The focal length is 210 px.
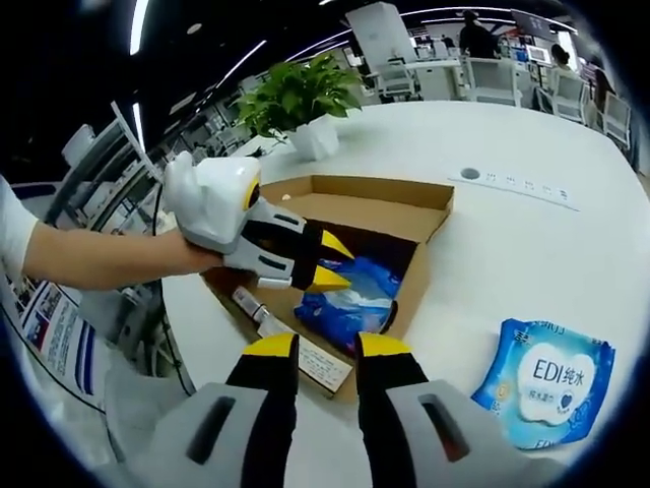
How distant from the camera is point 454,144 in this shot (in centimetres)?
41.9

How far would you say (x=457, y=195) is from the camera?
315 millimetres

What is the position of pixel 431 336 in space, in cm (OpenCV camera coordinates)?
(11.6, 10.5, 19.8)

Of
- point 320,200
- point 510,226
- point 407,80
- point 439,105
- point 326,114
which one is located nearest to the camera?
point 510,226

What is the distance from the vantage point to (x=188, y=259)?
174 millimetres

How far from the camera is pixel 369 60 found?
372.6cm

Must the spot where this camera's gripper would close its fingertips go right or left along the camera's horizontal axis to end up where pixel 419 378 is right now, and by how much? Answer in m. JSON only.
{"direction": "right", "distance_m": 0.021}

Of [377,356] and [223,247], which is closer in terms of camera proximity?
[377,356]

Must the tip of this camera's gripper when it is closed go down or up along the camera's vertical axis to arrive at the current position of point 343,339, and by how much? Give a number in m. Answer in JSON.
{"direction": "down", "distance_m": 0.046}

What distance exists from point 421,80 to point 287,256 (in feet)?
10.14

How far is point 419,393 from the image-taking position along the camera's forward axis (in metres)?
0.05

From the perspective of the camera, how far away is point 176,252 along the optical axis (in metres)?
0.17

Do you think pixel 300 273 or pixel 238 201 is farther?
pixel 300 273

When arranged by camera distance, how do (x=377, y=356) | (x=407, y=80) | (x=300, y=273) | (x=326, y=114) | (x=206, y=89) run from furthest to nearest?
(x=206, y=89), (x=407, y=80), (x=326, y=114), (x=300, y=273), (x=377, y=356)

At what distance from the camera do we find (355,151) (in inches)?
22.60

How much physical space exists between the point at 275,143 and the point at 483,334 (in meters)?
1.15

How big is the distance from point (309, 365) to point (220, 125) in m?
6.71

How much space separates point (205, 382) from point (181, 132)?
21.795ft

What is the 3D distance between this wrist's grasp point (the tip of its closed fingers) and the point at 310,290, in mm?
84

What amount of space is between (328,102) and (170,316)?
675 millimetres

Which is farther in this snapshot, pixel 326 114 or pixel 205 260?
pixel 326 114

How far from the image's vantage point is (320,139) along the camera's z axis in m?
0.58

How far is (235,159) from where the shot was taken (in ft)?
0.50

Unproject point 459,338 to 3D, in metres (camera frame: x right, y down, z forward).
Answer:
(0.144, 0.106, 0.181)

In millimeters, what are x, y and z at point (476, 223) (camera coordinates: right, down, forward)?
(226, -25, 263)

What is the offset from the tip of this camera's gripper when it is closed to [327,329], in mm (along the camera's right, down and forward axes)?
(-10, 42, 90)

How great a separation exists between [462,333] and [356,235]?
167 mm
